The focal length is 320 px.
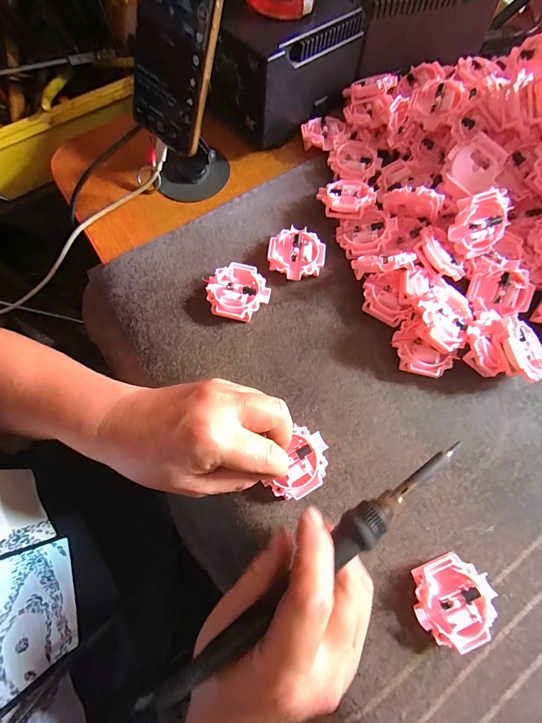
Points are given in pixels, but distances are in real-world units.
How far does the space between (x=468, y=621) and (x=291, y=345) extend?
9.09 inches

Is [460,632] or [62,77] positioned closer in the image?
[460,632]

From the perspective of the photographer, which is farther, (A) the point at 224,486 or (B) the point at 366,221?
(B) the point at 366,221

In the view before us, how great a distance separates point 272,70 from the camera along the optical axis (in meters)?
0.29

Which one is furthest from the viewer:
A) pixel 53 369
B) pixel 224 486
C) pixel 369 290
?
pixel 369 290

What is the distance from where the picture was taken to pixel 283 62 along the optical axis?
0.960 feet

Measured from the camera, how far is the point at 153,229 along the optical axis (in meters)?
0.33

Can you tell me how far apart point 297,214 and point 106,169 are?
21.1 centimetres

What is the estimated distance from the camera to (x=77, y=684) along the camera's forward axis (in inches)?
9.04

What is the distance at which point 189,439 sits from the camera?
186 mm

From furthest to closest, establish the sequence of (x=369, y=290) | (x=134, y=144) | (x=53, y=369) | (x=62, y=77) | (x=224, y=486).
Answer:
1. (x=62, y=77)
2. (x=134, y=144)
3. (x=369, y=290)
4. (x=53, y=369)
5. (x=224, y=486)

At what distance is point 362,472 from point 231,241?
246 millimetres

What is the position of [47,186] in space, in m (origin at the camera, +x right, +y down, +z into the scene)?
(-0.289, -0.226, 0.418)

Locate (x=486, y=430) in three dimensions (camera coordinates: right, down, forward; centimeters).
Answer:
(18.0, 5.7, 27.1)

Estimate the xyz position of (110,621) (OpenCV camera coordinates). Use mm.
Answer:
(-125, 203, 253)

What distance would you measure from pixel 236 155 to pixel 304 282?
18.4 cm

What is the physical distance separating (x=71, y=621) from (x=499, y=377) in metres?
0.40

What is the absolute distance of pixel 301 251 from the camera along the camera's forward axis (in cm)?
30.5

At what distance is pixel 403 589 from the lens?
0.23 m

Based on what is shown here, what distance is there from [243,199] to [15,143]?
26.9cm

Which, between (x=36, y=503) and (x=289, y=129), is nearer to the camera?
(x=36, y=503)

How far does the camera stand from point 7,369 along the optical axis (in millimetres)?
250

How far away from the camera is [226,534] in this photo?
267mm
